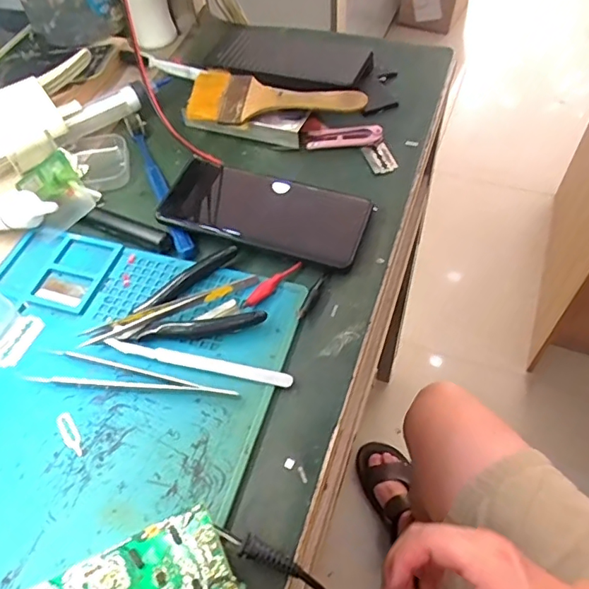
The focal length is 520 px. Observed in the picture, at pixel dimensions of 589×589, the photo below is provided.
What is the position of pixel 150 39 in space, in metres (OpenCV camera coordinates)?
(-0.165, -0.291, 0.593)

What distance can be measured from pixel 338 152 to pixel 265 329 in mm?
196

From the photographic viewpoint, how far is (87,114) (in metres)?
0.504

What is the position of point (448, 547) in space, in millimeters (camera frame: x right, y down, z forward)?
(102, 168, 344)

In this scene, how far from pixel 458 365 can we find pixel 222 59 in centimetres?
88.5

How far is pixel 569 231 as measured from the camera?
1.194m

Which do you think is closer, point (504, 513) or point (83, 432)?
point (83, 432)

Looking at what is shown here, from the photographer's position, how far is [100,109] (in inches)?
19.78

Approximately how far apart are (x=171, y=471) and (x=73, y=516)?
0.202 feet

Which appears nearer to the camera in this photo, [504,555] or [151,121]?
[504,555]

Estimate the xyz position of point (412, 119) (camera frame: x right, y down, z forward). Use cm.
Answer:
(11.2, -16.6, 49.3)

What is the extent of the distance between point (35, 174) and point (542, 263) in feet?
4.046

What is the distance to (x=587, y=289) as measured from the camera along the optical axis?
998 millimetres

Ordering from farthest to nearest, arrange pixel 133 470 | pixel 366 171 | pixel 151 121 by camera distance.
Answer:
pixel 151 121 → pixel 366 171 → pixel 133 470

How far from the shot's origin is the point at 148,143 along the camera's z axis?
51.5 centimetres

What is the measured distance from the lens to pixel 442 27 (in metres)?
2.092

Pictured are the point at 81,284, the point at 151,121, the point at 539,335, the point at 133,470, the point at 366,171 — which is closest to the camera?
the point at 133,470

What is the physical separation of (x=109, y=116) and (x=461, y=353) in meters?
0.933

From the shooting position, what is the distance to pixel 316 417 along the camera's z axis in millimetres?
336

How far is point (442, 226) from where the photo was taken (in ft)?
4.889

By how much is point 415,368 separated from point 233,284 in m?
0.872

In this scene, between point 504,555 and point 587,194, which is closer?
point 504,555

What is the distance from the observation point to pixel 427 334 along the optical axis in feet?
3.989
